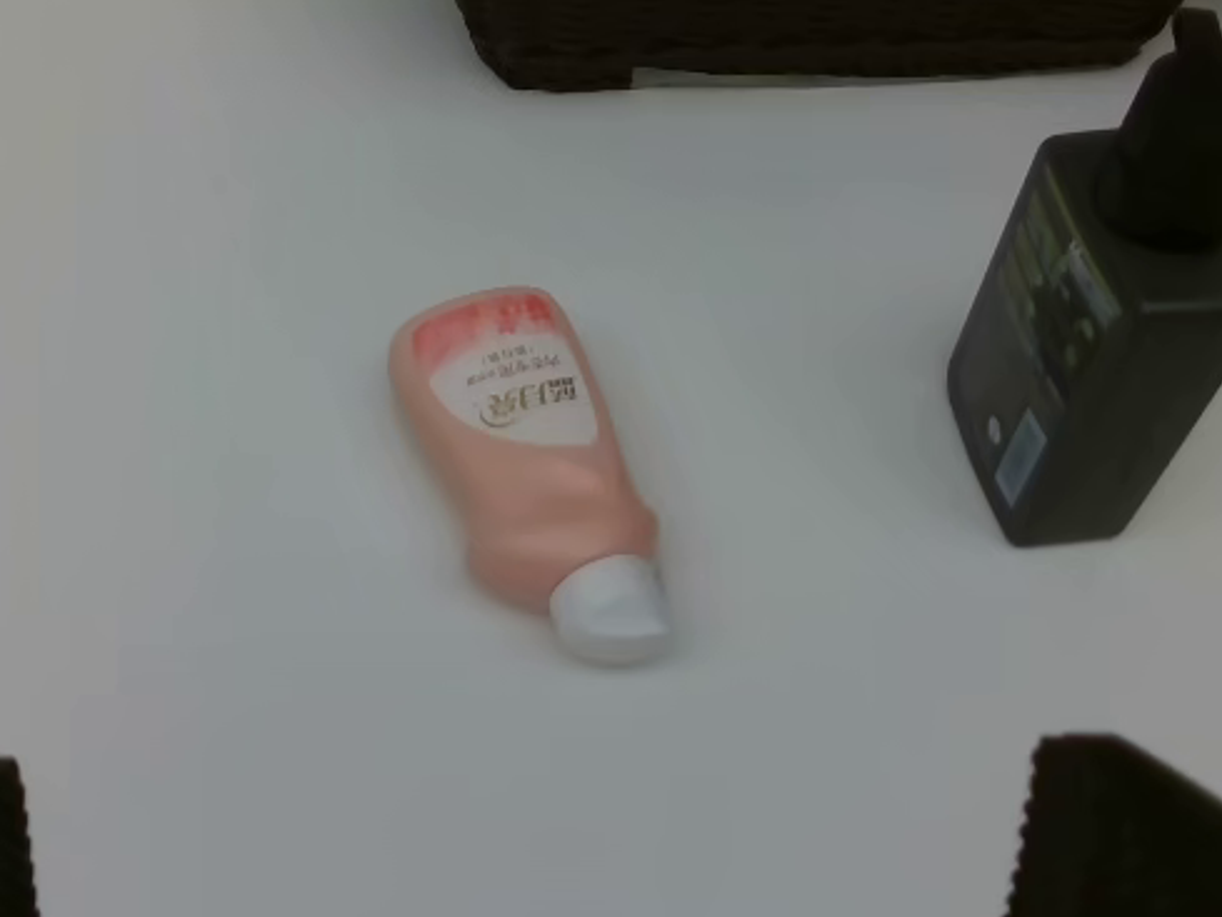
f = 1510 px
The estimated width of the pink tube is 4.8cm.
